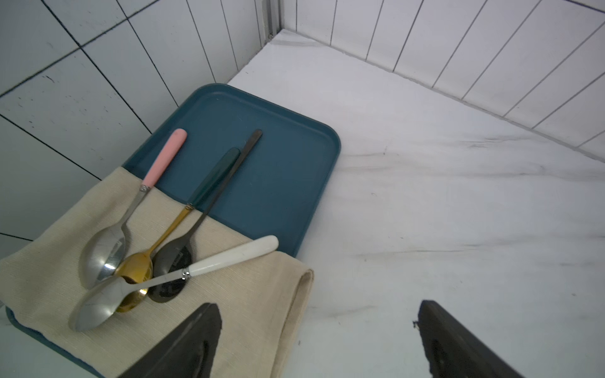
Order the point at 427,320 and the point at 480,252 by distance to the camera: which is closest? Return JSON.
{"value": "point at 427,320"}

Judging from the image, how far is the point at 182,124 from the point at 480,252? (in millimeters) Return JSON.
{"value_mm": 421}

Pick the nearer of the point at 75,13 and the point at 121,30. Return JSON.
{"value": "point at 75,13"}

I'm wondering how far the point at 427,320 is from the point at 121,30. (in millimeters) Return JSON.
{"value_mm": 399}

Tell me how far into the scene the point at 182,124 sits, measured from the camera. (in millimeters) Return JSON.
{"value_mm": 302}

What's the z-distance of the point at 331,81 from the camera? (in millimeters) Return JSON.
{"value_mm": 376}

How far into the scene is the point at 240,109, counting from the camera? (in millimeters) Return JSON.
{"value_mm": 325}

